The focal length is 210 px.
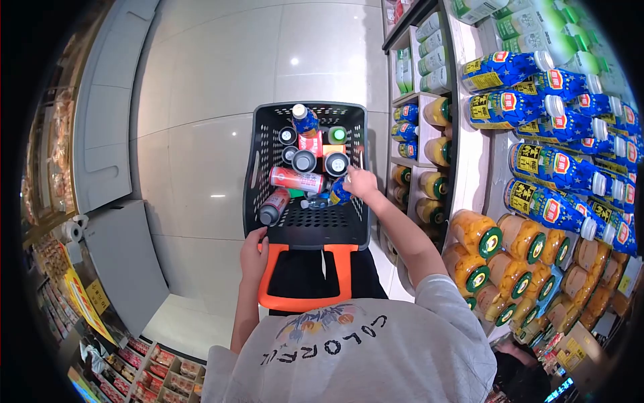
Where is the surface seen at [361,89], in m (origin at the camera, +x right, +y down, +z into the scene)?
(0.138, -0.692, 1.044)

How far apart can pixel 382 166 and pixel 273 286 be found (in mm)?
913

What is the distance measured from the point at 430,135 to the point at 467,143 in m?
0.267

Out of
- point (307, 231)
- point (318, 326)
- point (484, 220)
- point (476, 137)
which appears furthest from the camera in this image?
point (307, 231)

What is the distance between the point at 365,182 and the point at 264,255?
310 millimetres

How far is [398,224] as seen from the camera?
0.419m

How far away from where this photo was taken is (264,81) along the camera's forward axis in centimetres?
100.5

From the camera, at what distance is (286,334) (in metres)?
0.260

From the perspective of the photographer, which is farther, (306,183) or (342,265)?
(306,183)

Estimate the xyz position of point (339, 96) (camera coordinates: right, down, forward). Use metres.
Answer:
(0.012, -0.630, 1.038)

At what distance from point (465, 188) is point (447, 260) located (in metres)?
0.214

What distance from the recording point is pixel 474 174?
0.488 meters

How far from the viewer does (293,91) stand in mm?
1020

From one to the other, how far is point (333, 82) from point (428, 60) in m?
0.605

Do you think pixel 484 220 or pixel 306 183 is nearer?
pixel 484 220

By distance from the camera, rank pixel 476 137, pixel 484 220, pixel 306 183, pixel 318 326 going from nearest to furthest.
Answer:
pixel 318 326, pixel 484 220, pixel 476 137, pixel 306 183

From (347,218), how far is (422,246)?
16.49 inches

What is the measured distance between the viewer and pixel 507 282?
36.5cm

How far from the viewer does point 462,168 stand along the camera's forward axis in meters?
0.482

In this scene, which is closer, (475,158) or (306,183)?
(475,158)

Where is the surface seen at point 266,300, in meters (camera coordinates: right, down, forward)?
(-0.158, 0.204, 0.409)

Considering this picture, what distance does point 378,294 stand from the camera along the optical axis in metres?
0.499

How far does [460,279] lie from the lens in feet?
1.494
